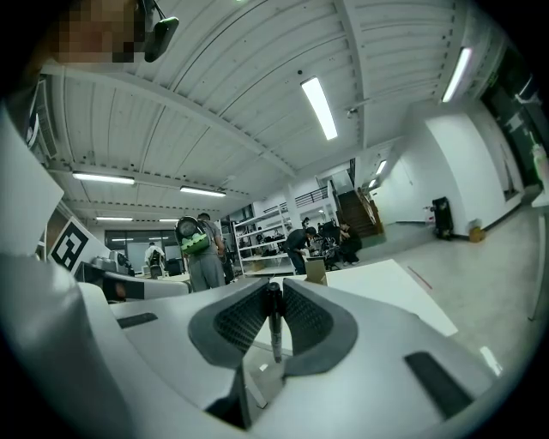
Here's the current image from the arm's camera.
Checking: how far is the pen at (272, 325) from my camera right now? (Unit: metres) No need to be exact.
0.1 m
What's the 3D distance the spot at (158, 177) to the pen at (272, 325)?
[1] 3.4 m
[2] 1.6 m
1
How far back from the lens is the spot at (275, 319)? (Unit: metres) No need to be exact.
0.1 m
